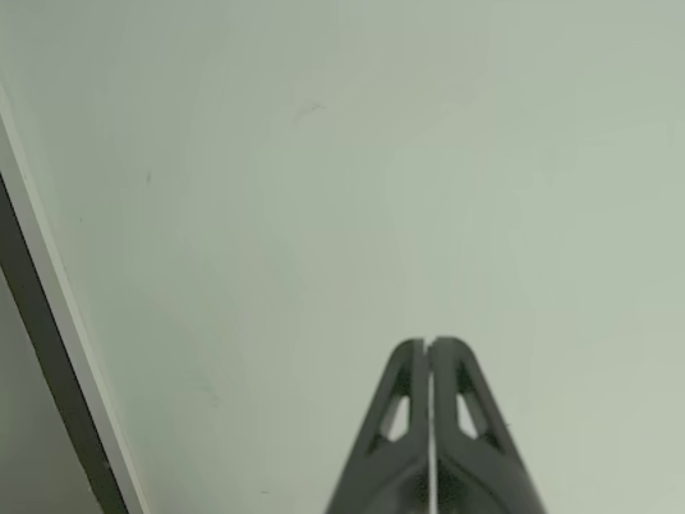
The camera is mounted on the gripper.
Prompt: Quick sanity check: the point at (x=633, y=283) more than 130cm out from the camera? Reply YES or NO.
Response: NO.

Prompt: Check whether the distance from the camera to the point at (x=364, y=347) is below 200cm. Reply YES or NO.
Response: YES.

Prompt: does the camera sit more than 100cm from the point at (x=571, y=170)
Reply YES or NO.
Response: NO.

